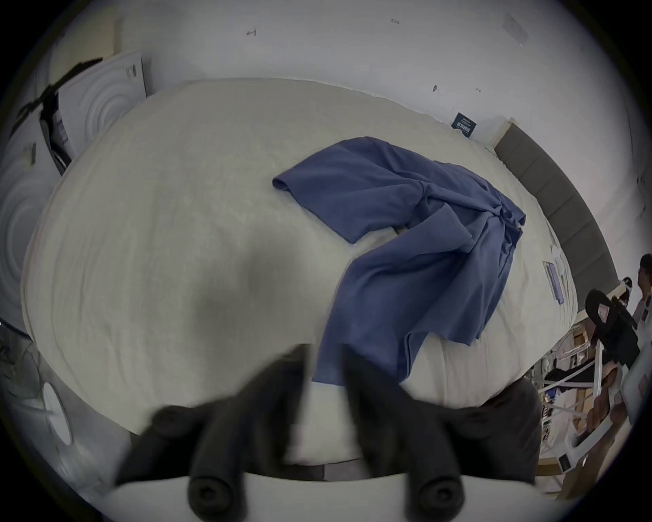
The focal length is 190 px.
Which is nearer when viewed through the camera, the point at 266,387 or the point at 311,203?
the point at 266,387

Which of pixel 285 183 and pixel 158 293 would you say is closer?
pixel 158 293

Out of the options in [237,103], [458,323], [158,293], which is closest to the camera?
[158,293]

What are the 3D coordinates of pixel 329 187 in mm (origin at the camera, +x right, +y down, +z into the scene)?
(4, -82, 201)

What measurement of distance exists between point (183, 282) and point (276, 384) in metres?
0.126

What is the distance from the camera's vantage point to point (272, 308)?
147mm

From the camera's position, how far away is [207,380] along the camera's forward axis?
0.362 ft

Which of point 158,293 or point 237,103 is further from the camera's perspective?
point 237,103

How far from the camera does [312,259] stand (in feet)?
0.569

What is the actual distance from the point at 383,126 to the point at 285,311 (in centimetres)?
44.4

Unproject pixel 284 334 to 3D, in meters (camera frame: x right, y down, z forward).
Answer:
(-0.032, 0.057, 0.141)

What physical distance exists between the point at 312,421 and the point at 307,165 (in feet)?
0.835

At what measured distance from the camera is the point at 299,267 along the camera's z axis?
16.7 cm

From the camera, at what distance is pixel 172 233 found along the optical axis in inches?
5.83

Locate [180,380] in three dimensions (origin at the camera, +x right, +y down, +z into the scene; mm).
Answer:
(-114, 93, 104)

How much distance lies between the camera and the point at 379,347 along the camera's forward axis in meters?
0.153

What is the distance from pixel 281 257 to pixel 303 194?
7.4 centimetres

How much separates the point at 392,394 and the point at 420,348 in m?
0.127

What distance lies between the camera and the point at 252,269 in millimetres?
156

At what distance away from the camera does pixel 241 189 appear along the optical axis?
0.615ft

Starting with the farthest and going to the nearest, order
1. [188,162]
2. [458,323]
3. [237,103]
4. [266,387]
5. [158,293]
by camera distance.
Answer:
[237,103] > [188,162] > [458,323] > [158,293] > [266,387]

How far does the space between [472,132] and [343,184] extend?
137.0 centimetres

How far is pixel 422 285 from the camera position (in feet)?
0.583
